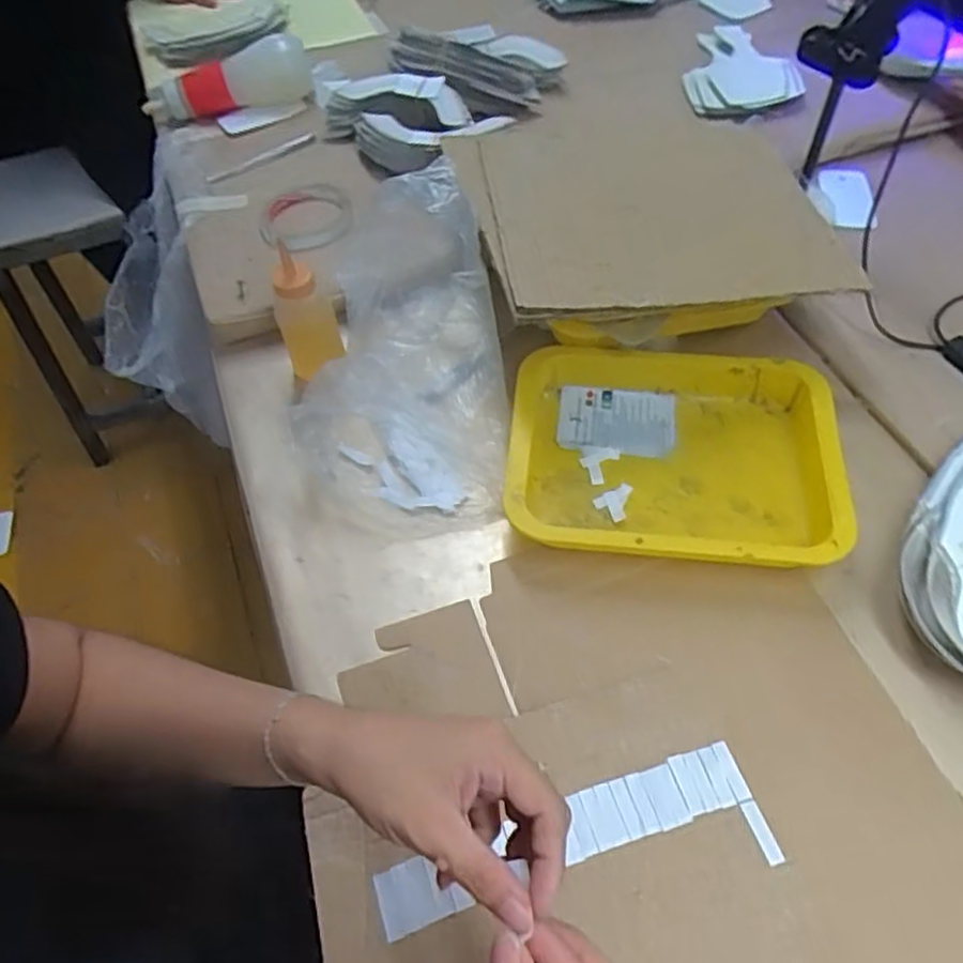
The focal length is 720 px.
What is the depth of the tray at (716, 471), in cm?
58.7
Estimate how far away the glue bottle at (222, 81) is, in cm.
87.1
